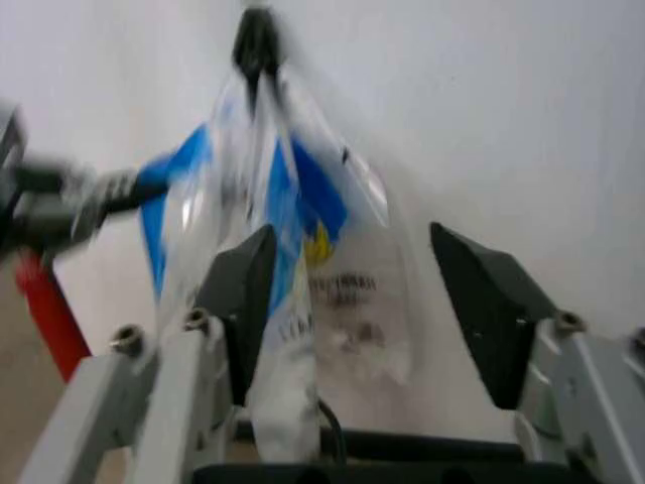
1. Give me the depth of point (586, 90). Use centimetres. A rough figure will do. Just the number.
36
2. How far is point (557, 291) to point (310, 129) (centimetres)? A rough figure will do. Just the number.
36
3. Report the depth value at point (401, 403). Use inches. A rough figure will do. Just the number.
22
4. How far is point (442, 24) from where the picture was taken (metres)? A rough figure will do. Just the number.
0.39
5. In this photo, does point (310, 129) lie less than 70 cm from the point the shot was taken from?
Yes.
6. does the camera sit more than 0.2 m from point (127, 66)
Yes.
